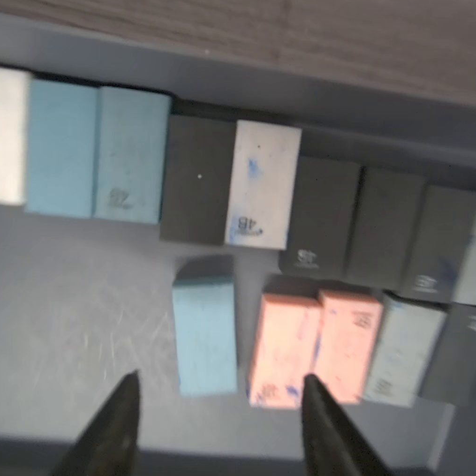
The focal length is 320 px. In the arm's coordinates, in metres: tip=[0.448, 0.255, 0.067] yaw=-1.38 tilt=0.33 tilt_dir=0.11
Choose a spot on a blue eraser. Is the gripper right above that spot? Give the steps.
Blue eraser: pixel (206, 339)
Spot straight below the gripper: (228, 332)
Offset right in the image ≈ -0.009 m
Offset up in the image ≈ -0.003 m
Image right, in the arm's axes = (cos(yaw), sin(yaw)) = (cos(-1.38), sin(-1.38)) = (0.190, -0.982)
Image up, in the arm's axes = (-sin(yaw), cos(yaw)) = (0.982, 0.190)
Move = offset right × image right + offset up × image up = -0.009 × (0.190, -0.982) + (-0.003) × (0.982, 0.190) = (-0.005, 0.008) m
Goal = tip + move = (0.448, 0.255) + (-0.005, 0.008) = (0.443, 0.263) m
Length of the move = √((-0.005)² + 0.008²) = 0.009 m
Lined up (within 0.02 m)? 0.009 < 0.02, so yes
